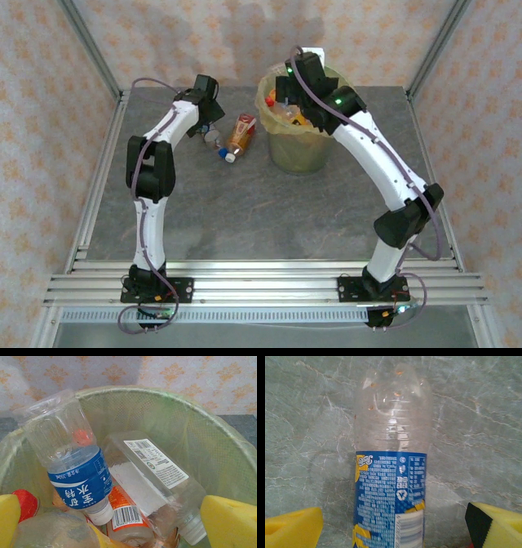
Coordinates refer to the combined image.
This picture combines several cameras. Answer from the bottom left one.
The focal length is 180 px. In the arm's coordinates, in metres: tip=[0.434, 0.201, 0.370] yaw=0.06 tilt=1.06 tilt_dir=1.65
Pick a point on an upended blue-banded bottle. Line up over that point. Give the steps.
Upended blue-banded bottle: at (77, 483)
Spot straight below the gripper: (114, 535)
Offset right in the image: about -0.034 m
Offset up in the image: about 0.038 m
Image right, in the arm's axes = (cos(yaw), sin(yaw)) = (cos(0.06), sin(0.06)) = (0.998, 0.060)
Image up, in the arm's axes = (-sin(yaw), cos(yaw)) = (-0.060, 0.998)
Move = offset right * image right + offset up * image up = -0.034 * (0.998, 0.060) + 0.038 * (-0.060, 0.998) = (-0.036, 0.036) m
Goal = tip + move = (0.434, 0.201) + (-0.036, 0.036) = (0.398, 0.237) m
Distance to move = sqrt((-0.036)^2 + 0.036^2) = 0.051 m
Lined up before moving (within 0.02 m)? 0.051 >= 0.02, so no
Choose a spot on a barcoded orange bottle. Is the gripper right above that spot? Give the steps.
Barcoded orange bottle: at (122, 511)
Spot straight below the gripper: (114, 535)
Offset right in the image: about 0.011 m
Offset up in the image: about 0.026 m
Image right, in the arm's axes = (cos(yaw), sin(yaw)) = (cos(0.06), sin(0.06)) = (0.998, 0.060)
Image up, in the arm's axes = (-sin(yaw), cos(yaw)) = (-0.060, 0.998)
Move = offset right * image right + offset up * image up = 0.011 * (0.998, 0.060) + 0.026 * (-0.060, 0.998) = (0.009, 0.027) m
Goal = tip + move = (0.434, 0.201) + (0.009, 0.027) = (0.443, 0.228) m
Distance to move = sqrt(0.009^2 + 0.027^2) = 0.028 m
Lined up (within 0.02 m)? 0.028 >= 0.02, so no
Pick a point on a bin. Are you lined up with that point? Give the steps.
Bin: at (220, 432)
Spot straight below the gripper: (114, 535)
Offset right in the image: about 0.126 m
Offset up in the image: about 0.099 m
Image right, in the arm's axes = (cos(yaw), sin(yaw)) = (cos(0.06), sin(0.06)) = (0.998, 0.060)
Image up, in the arm's axes = (-sin(yaw), cos(yaw)) = (-0.060, 0.998)
Move = offset right * image right + offset up * image up = 0.126 * (0.998, 0.060) + 0.099 * (-0.060, 0.998) = (0.120, 0.106) m
Goal = tip + move = (0.434, 0.201) + (0.120, 0.106) = (0.554, 0.307) m
Distance to move = sqrt(0.120^2 + 0.106^2) = 0.160 m
Lined up (within 0.02 m)? 0.160 >= 0.02, so no
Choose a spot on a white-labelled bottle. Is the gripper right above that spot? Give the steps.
White-labelled bottle: at (153, 469)
Spot straight below the gripper: (114, 535)
Offset right in the image: about 0.049 m
Offset up in the image: about 0.069 m
Image right, in the arm's axes = (cos(yaw), sin(yaw)) = (cos(0.06), sin(0.06)) = (0.998, 0.060)
Image up, in the arm's axes = (-sin(yaw), cos(yaw)) = (-0.060, 0.998)
Move = offset right * image right + offset up * image up = 0.049 * (0.998, 0.060) + 0.069 * (-0.060, 0.998) = (0.045, 0.072) m
Goal = tip + move = (0.434, 0.201) + (0.045, 0.072) = (0.479, 0.273) m
Distance to move = sqrt(0.045^2 + 0.072^2) = 0.085 m
Lined up (within 0.02 m)? 0.085 >= 0.02, so no
